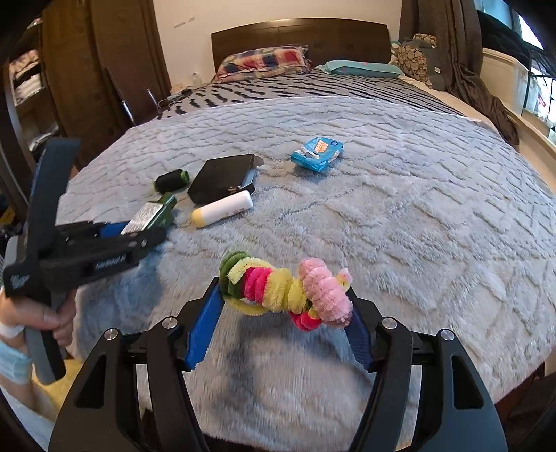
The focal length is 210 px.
Input: The point at (151,108) vs the point at (296,104): how much deeper into the scene is the first, in millimetres?
Output: 855
Input: Depth reading at the point at (251,340), in millimetres?
Output: 129
Input: Give me the direct distance from the point at (347,65) to the point at (246,157). [millimetres]
Output: 1321
Input: Now find how far the point at (251,340) is from the point at (199,275). [millimetres]
Output: 73
Input: How far is it from the point at (151,108) over to the point at (301,373), in millimetres?
Output: 1972
Input: how far away is the point at (347,65) from the camera in this shot
[millimetres]
Output: 1030
